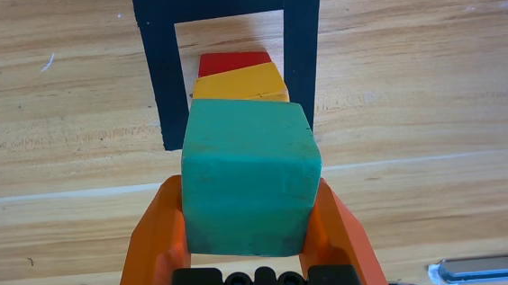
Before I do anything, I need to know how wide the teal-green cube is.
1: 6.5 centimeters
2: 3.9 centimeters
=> 2
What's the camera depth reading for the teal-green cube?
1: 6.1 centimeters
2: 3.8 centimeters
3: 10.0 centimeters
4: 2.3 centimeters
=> 3
